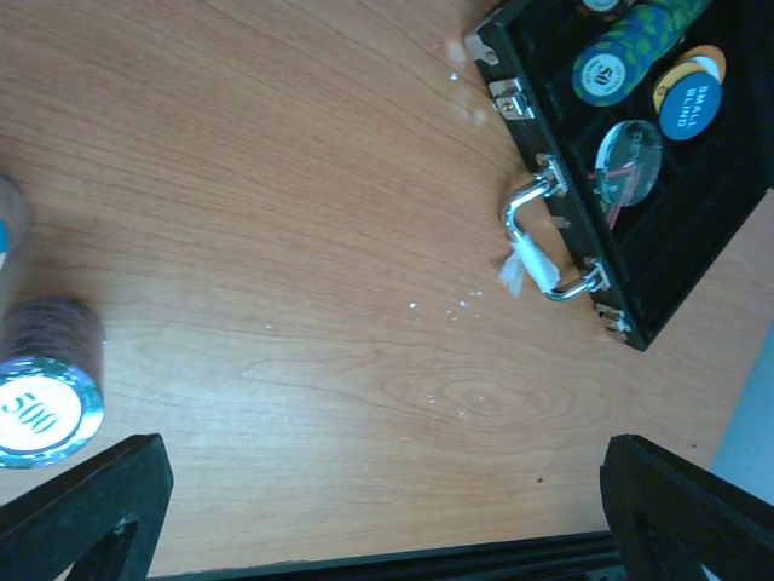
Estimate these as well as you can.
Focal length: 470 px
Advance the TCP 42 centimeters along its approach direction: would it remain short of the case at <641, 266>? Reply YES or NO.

NO

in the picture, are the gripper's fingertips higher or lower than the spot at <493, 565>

Higher

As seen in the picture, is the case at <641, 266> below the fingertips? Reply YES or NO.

NO

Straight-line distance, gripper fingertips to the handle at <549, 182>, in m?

0.257 meters

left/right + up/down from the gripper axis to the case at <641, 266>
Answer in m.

0.210 meters right and 0.072 meters down

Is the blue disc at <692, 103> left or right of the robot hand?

Right

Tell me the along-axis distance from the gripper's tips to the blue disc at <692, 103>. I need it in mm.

313 millimeters

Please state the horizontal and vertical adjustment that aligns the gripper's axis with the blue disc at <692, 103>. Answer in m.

0.233 meters right and 0.053 meters up

